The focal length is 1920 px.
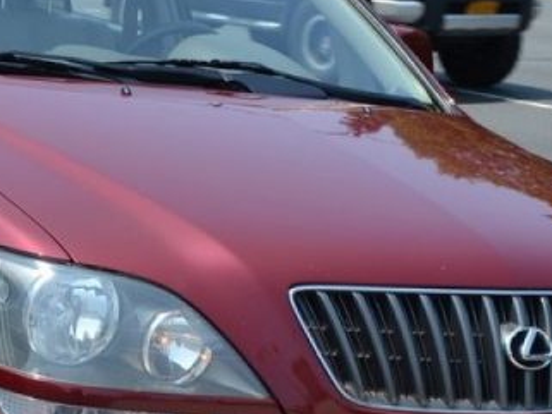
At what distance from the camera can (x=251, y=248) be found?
10.5ft

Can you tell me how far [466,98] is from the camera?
16.4m

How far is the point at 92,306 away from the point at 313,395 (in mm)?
384

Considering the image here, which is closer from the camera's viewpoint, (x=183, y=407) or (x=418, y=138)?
(x=183, y=407)

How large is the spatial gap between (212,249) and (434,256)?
40 cm

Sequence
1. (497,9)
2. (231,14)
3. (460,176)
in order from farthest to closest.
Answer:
(497,9) → (231,14) → (460,176)

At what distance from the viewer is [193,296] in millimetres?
3077

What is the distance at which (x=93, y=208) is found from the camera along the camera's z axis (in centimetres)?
322

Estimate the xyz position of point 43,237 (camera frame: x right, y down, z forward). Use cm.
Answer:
(-38, 5, 311)

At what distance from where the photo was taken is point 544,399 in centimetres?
328

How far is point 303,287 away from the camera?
3.14m

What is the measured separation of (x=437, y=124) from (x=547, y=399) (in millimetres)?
1159

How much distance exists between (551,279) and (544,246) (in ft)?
0.37

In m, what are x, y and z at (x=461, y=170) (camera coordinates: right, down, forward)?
(0.37, -0.07, 3.88)

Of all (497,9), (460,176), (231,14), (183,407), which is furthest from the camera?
(497,9)

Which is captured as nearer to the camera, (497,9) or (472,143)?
(472,143)

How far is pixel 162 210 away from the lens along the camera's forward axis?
3.25m

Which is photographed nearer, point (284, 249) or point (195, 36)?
point (284, 249)

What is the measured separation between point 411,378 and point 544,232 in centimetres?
52

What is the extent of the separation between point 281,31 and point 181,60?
0.41 meters

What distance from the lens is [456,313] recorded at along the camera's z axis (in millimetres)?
3227

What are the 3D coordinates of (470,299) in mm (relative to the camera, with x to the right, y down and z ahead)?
(326, 157, 3253)

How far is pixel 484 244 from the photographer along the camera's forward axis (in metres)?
3.39
